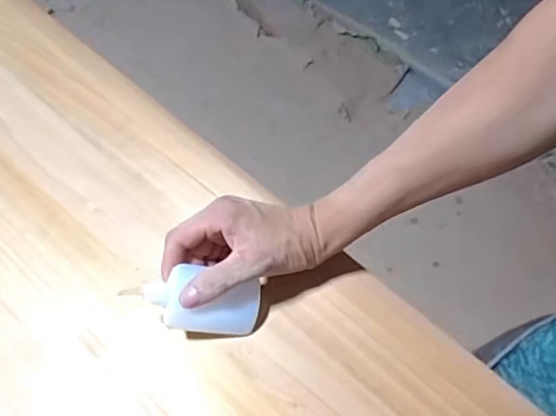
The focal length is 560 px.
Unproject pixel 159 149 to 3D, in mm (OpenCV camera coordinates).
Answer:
(-111, -55, 525)

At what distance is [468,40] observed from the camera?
171.7cm

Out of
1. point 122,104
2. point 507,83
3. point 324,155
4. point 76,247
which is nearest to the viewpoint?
point 507,83

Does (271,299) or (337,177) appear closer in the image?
(271,299)

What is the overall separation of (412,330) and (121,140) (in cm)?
31.5

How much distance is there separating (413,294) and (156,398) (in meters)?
1.122

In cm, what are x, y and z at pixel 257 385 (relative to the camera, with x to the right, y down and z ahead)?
(-1.6, 13.7, 43.2)

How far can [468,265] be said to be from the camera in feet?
4.691

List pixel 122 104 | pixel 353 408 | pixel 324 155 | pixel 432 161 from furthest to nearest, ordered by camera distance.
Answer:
1. pixel 324 155
2. pixel 122 104
3. pixel 353 408
4. pixel 432 161

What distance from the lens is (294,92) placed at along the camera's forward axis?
4.856 feet

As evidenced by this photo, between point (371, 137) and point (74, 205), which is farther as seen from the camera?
point (371, 137)

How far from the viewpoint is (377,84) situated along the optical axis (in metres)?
1.515

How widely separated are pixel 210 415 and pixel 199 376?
0.030m

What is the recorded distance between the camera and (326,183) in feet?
4.868

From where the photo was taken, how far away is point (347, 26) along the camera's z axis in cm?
164.8

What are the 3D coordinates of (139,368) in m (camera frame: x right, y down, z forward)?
(-0.107, 0.125, 0.435)

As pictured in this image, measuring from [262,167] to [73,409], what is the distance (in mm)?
1069

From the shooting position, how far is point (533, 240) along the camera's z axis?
4.610 feet

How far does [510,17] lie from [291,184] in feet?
3.323

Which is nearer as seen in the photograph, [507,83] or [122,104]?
[507,83]

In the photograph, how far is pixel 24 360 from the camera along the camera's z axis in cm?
43.9

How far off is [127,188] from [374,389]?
0.901 ft

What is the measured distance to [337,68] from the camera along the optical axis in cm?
153.0
